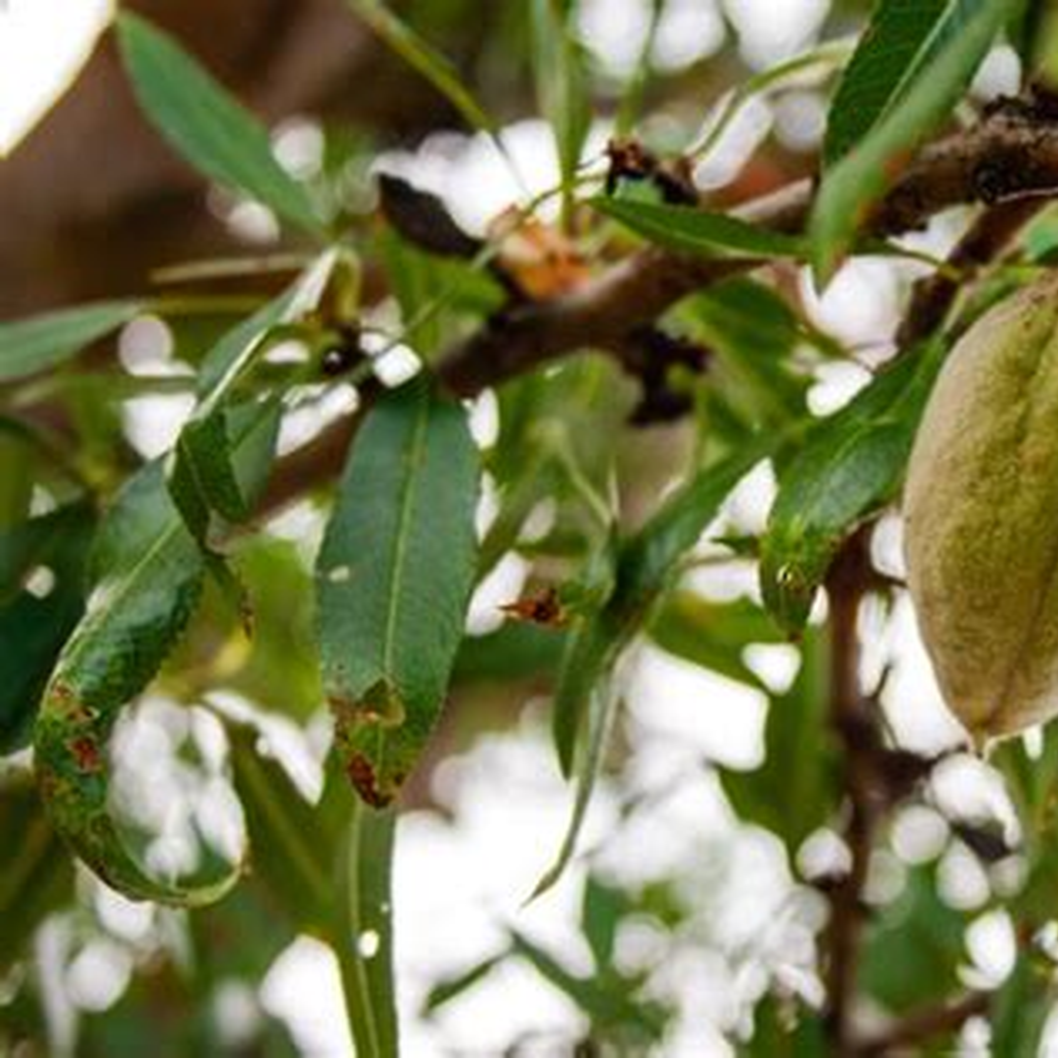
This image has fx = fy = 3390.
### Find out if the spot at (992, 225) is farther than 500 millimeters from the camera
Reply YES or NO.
NO

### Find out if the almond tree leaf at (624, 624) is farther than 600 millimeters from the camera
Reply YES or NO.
NO

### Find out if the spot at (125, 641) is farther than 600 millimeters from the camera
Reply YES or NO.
NO

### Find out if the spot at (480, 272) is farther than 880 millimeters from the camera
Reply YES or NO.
NO

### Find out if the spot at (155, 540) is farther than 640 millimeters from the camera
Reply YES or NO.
NO

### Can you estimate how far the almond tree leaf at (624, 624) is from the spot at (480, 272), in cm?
5.2 centimeters

